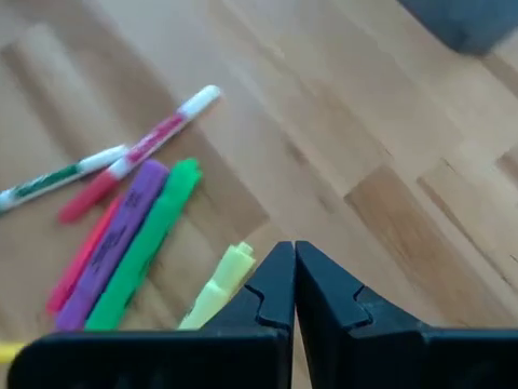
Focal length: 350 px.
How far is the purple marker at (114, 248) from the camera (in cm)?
22.0
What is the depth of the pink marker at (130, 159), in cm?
23.4
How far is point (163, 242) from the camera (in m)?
0.231
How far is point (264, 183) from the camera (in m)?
0.233
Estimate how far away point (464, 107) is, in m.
0.233
